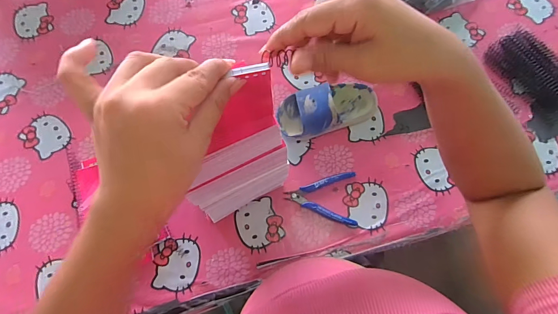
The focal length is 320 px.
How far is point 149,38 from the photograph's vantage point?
2.061ft

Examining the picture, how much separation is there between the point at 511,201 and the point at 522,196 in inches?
0.52

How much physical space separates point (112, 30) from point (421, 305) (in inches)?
27.16

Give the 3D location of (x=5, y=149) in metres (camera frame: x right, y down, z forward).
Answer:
(-0.480, -0.012, 0.569)

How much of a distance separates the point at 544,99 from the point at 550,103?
0.01m

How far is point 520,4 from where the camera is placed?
25.26 inches

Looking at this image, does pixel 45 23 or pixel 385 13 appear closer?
pixel 385 13

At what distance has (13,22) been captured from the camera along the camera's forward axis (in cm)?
64.8

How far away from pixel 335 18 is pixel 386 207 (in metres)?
0.38

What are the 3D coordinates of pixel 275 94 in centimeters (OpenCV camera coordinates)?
(-0.7, -11.6, 59.2)

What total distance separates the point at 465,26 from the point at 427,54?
51.6cm

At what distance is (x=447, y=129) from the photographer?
0.976 feet

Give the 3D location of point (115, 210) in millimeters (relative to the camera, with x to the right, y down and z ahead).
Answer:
(-107, 36, 210)

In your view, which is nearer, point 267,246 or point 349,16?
point 349,16

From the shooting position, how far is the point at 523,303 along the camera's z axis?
0.22 metres

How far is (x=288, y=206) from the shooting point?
1.708 ft

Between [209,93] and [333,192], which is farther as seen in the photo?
[333,192]

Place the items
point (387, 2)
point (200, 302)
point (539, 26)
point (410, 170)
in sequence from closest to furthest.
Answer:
point (387, 2), point (200, 302), point (410, 170), point (539, 26)

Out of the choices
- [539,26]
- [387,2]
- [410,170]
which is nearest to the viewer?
[387,2]

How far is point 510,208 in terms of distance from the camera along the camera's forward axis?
0.911 ft

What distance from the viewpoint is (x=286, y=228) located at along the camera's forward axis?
20.19 inches

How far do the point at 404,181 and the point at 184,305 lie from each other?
0.40m

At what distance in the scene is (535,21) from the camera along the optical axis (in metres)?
0.63
